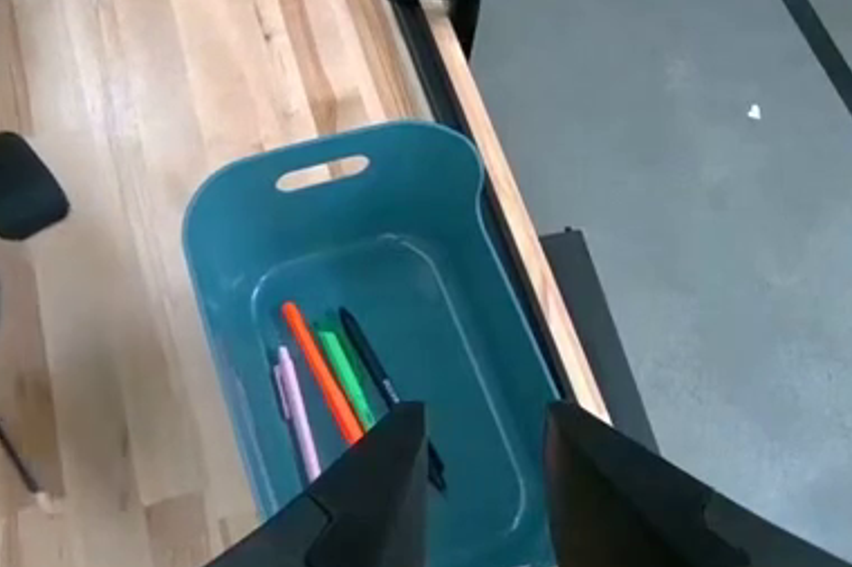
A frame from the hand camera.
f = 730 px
**How far is the lilac pen displaced sideways from the gripper fingers? A rough figure will do.**
108 millimetres to the left

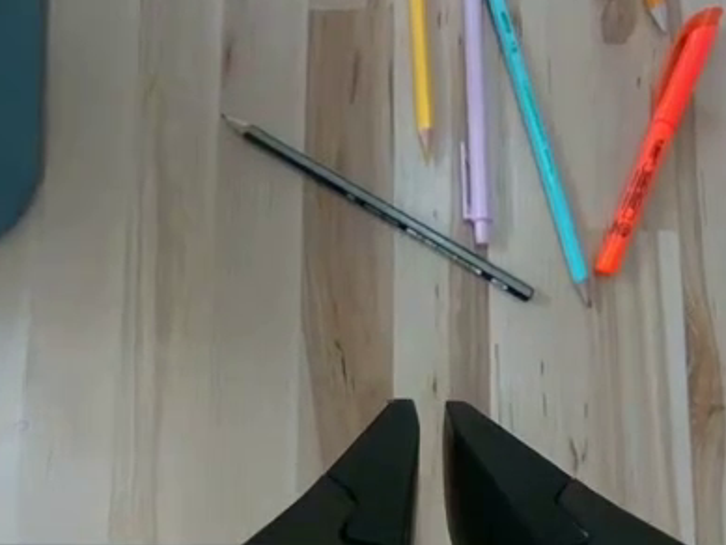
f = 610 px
**How far is the dark pencil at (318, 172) displaced sideways from the gripper fingers? A rough figure will do.**
42 millimetres to the left

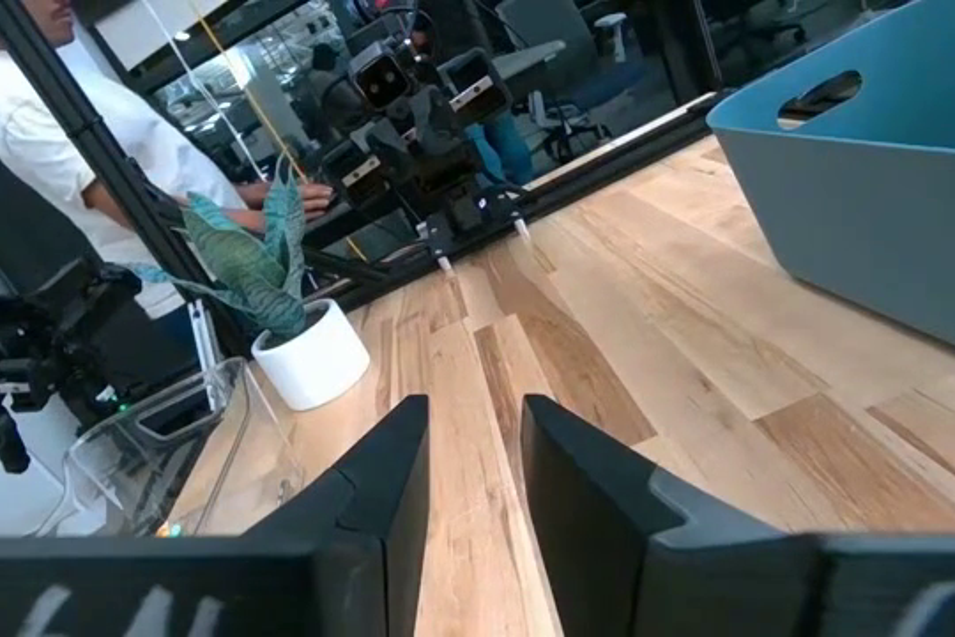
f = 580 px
**How far is the teal bin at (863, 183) displaced sideways from the gripper fingers? A rough figure will do.**
193 millimetres to the right

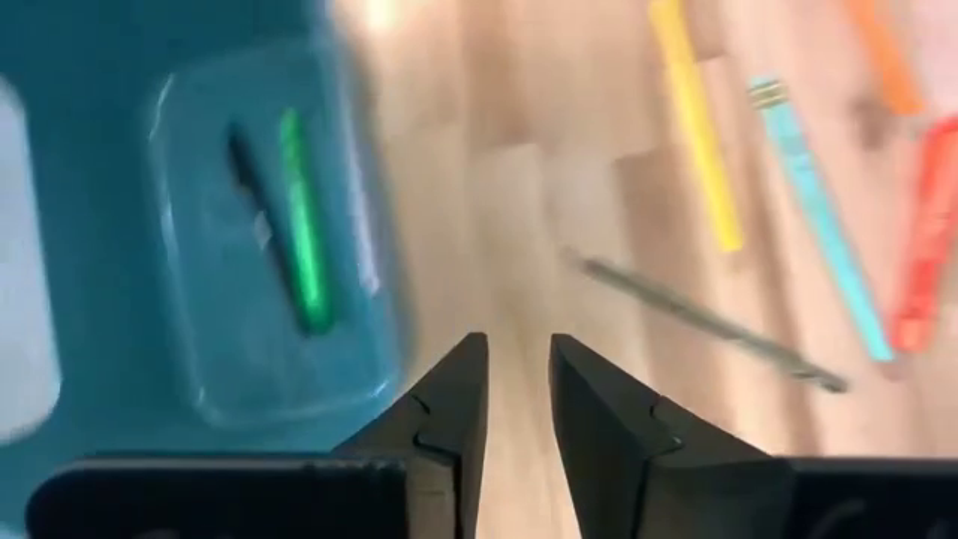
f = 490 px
**How far is the red pen displaced sideways from the gripper fingers? A rough figure will do.**
236 millimetres to the right

